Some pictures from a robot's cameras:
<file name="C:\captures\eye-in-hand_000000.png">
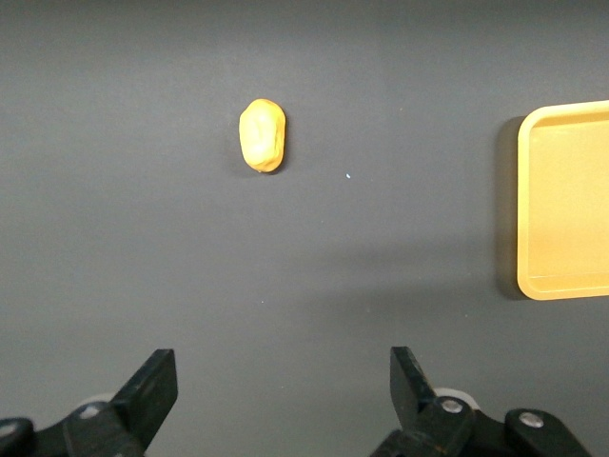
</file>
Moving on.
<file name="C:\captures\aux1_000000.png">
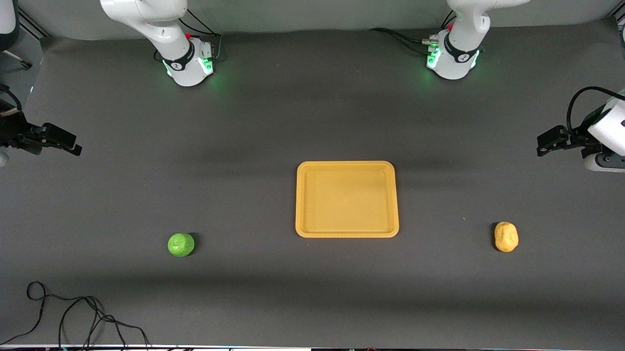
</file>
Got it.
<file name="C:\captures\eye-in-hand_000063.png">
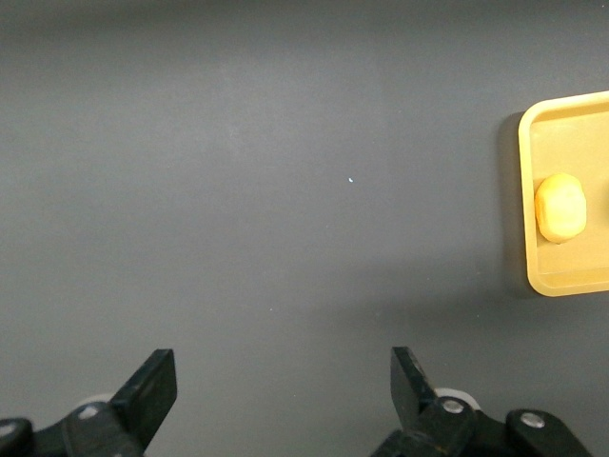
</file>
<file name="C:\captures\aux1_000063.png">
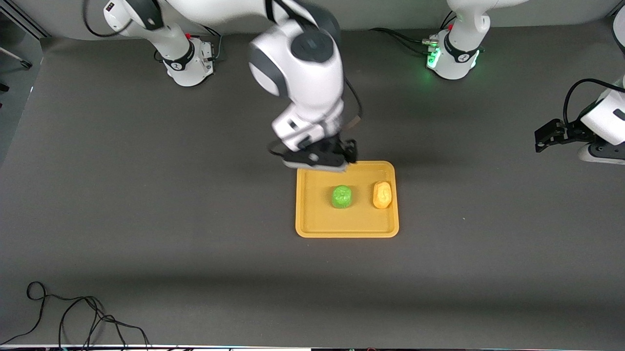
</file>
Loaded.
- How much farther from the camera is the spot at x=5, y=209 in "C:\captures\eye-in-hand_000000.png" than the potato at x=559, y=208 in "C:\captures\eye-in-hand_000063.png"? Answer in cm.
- 7.9 cm
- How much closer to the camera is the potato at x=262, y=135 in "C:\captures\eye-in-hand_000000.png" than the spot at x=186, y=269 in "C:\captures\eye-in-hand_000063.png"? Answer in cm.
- 8.7 cm
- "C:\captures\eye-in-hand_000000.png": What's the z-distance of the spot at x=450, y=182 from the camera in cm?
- approx. 51.5 cm
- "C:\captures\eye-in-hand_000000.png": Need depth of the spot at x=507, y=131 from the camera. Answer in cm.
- approx. 50.0 cm
